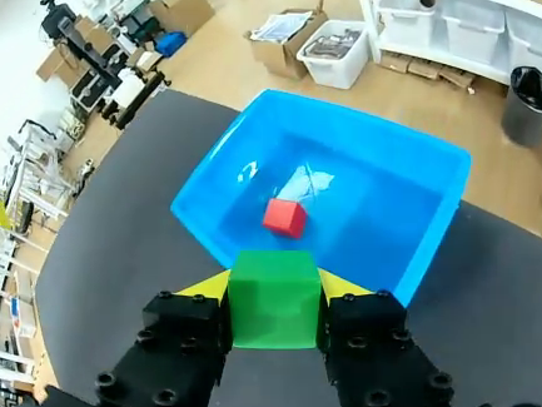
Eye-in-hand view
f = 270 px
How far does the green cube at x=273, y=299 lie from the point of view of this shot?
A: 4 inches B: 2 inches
A

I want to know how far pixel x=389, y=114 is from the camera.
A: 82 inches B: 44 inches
B

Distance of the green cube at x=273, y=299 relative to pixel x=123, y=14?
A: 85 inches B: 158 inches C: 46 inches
B

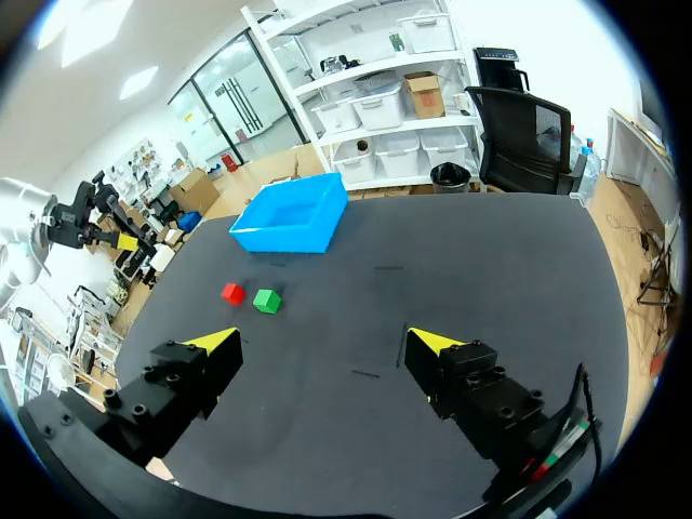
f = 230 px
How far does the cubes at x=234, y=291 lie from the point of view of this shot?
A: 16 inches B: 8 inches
A

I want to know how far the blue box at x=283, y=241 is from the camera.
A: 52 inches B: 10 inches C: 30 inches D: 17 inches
D

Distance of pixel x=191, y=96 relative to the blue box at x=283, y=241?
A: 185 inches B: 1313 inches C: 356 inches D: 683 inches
A

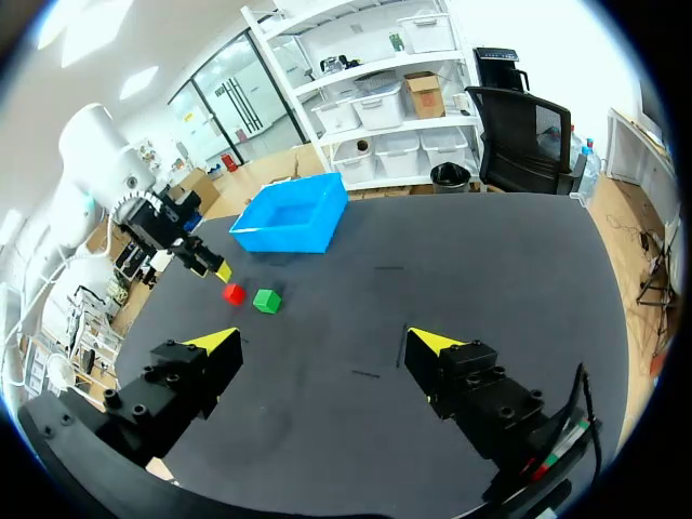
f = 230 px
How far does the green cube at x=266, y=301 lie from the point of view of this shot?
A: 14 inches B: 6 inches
A

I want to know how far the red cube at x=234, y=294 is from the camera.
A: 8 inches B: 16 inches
B

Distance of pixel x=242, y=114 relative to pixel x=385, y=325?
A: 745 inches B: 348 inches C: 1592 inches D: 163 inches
D

